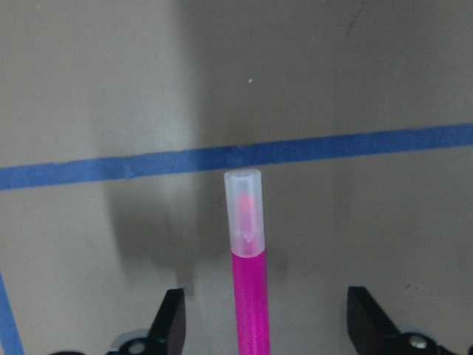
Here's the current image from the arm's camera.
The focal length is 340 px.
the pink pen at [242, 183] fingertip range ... 2 inches
